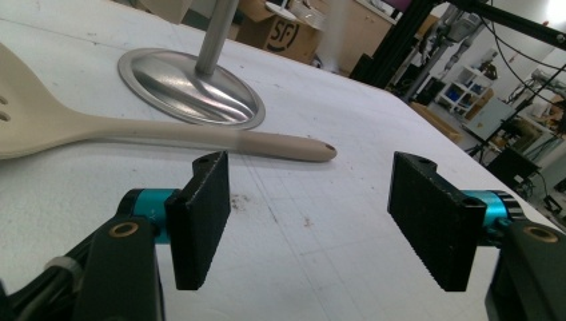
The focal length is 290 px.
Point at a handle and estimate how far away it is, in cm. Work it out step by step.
Pixel: (299, 149)
Edges: (97, 125), (335, 152)
Span in the image = sqrt((335 - 97)^2 + (152 - 125)^2) = 240 px
Actual span ≈ 20.6 cm
Distance from the camera = focal length * actual span / span in the image = 290 * 20.6 / 240 = 24.9 cm
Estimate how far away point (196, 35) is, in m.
0.42
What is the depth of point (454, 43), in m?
3.17
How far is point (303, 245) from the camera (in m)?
0.20
